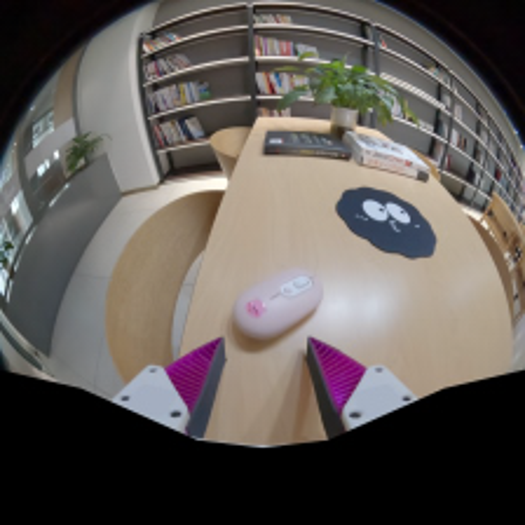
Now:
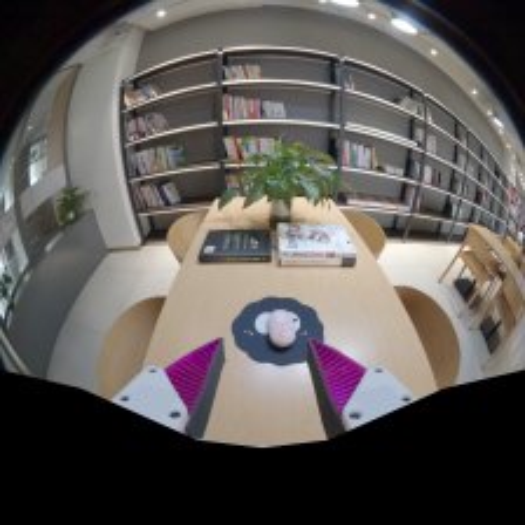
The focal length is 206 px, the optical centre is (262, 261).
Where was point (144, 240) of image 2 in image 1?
[162, 178]
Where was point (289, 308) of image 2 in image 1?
[391, 200]
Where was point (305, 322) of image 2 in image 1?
[414, 216]
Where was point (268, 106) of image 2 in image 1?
[301, 48]
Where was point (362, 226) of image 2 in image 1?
hidden
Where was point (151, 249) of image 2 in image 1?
[170, 187]
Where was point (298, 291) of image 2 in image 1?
[391, 188]
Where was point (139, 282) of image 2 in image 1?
hidden
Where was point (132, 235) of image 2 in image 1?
[150, 174]
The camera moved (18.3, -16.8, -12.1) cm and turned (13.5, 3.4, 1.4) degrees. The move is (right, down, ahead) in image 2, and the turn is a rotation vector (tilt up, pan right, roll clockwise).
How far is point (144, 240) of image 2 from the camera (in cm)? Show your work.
Match in image 1: (162, 178)
Lens distortion: too large to triangulate
Depth by eye ~ 226.6 cm
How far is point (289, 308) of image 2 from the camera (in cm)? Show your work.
Match in image 1: (391, 200)
Lens distortion: too large to triangulate
Depth by eye ~ 52.1 cm
